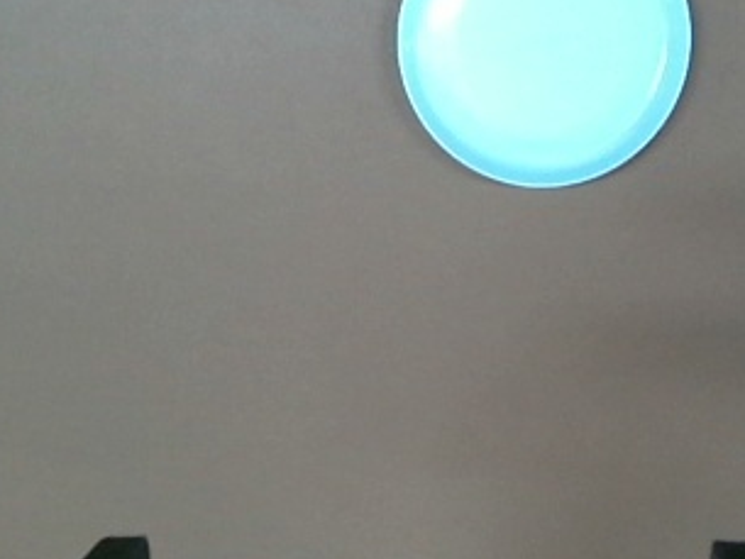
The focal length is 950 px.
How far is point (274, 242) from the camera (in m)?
0.647
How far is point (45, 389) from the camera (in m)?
0.673
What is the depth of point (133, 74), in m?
0.632
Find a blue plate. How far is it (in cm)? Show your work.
Position in the image: (543, 13)
Opposite edges: (399, 39), (690, 39)
Span in pixels = 690 - 399 = 291 px
Real span ~ 18.6 cm
Distance = focal length * real span / span in pixels = 950 * 18.6 / 291 = 60.7 cm
